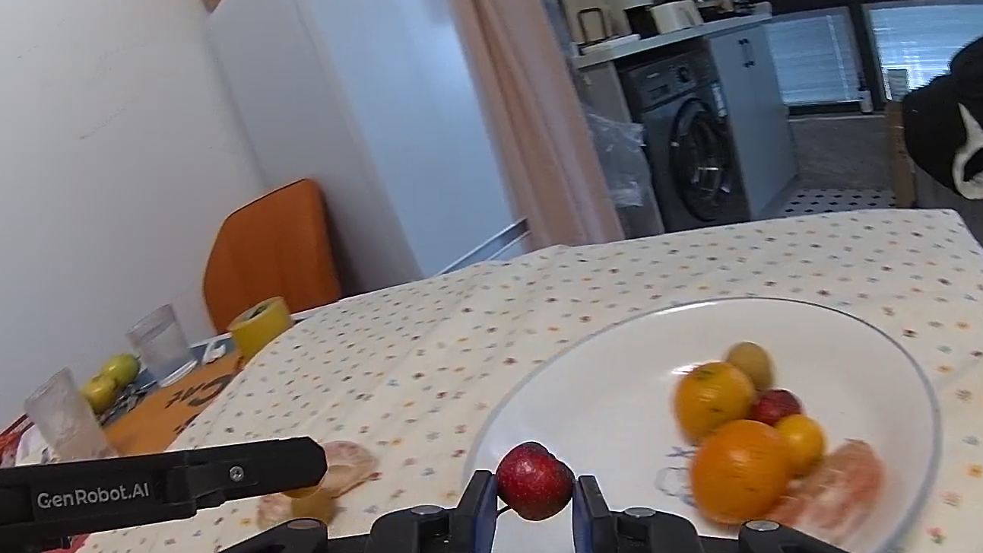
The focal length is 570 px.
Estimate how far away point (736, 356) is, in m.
0.27
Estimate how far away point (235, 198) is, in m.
1.31
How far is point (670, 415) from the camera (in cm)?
28.9
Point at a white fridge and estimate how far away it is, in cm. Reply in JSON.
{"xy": [334, 38], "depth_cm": 92.4}
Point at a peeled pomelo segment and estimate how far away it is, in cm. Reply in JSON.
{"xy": [832, 501], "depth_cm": 17.7}
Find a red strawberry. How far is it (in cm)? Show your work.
Pixel: (532, 481)
Endpoints: (512, 507), (555, 457)
Apparent size = sqrt((555 - 512)^2 + (507 - 457)^2) = 66 px
Actual size: about 1.6 cm
Distance from the camera = focal length * actual size / apparent size = 570 * 1.6 / 66 = 13.8 cm
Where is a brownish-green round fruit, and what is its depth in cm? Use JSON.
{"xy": [748, 357], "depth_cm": 26.9}
